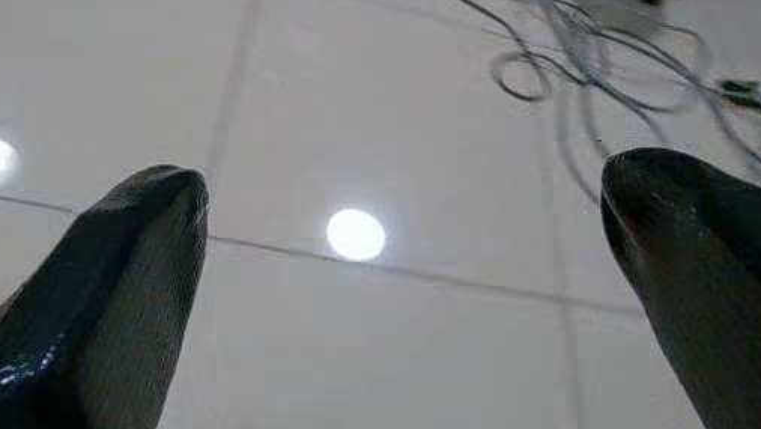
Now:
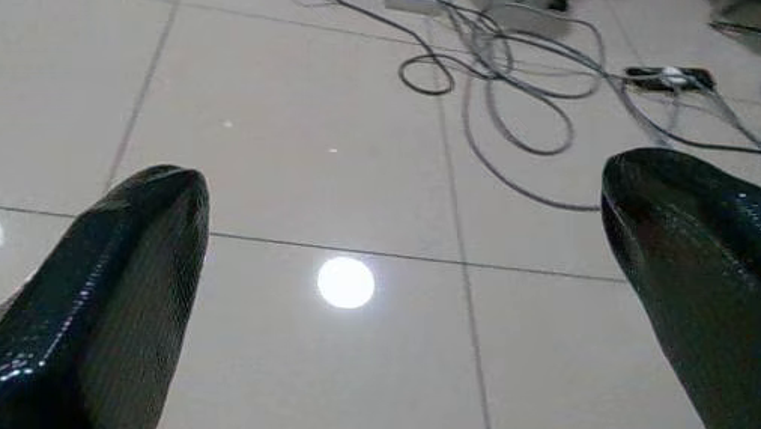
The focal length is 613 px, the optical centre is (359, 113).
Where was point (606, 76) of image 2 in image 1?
[701, 88]
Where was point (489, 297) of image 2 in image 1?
[588, 341]
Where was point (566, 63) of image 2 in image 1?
[661, 71]
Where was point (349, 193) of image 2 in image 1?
[448, 214]
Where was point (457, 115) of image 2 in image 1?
[550, 125]
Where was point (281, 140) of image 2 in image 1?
[377, 148]
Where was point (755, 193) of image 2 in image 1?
on the gripper
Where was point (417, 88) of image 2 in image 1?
[510, 90]
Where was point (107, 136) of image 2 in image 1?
[199, 133]
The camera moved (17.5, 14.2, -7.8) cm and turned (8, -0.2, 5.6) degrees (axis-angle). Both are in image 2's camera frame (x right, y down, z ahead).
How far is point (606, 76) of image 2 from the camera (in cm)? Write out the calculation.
In image 1: (701, 88)
Lens distortion: small
Corrected for the turn = (701, 88) rotated by (-8, 0.2, -5.6) degrees = (704, 140)
Parallax in x = 704 - 606 = 98 px
Pixels from centre = 704 - 359 = 345 px
Depth = (focal length × move right - pixels from centre × move ahead) / parallax = (613 × 17.5 - 345 × (-7.8)) / 98 = (10727.5 - (-2691)) / 98 = 13418.5 / 98 = 136.9 cm
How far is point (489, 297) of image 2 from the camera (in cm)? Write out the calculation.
In image 1: (588, 341)
Lens distortion: small
Corrected for the turn = (588, 341) rotated by (-8, 0.2, -5.6) degrees = (632, 419)
Parallax in x = 632 - 489 = 143 px
Pixels from centre = 632 - 359 = 273 px
Depth = (focal length × move right - pixels from centre × move ahead) / parallax = (613 × 17.5 - 273 × (-7.8)) / 143 = (10727.5 - (-2129.4)) / 143 = 12856.9 / 143 = 89.9 cm
